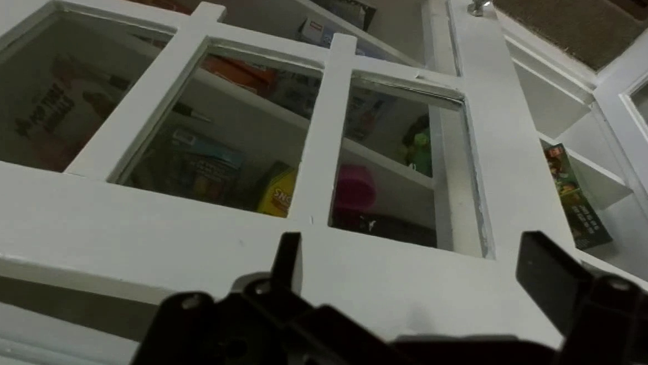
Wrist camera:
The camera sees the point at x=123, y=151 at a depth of 0.268 meters.
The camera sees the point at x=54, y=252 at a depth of 0.205 meters.
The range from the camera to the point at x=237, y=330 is 0.111 meters.
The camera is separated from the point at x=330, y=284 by 0.217 meters.
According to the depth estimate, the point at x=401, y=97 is 0.403 meters from the camera.
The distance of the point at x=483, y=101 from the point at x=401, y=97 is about 0.078 meters.
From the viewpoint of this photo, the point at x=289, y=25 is 0.710 meters away.
